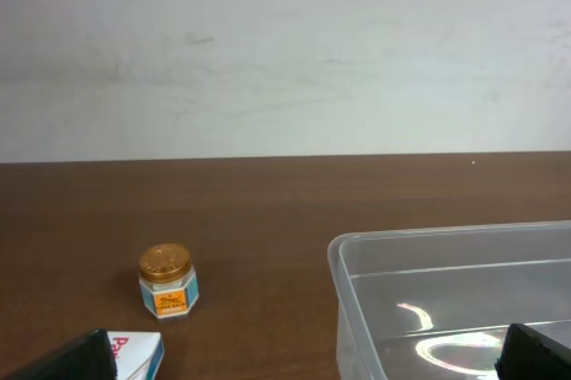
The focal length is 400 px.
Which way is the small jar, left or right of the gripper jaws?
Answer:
Left, judging by the image.
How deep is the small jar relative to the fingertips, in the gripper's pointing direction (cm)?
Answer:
Looks like 18 cm.
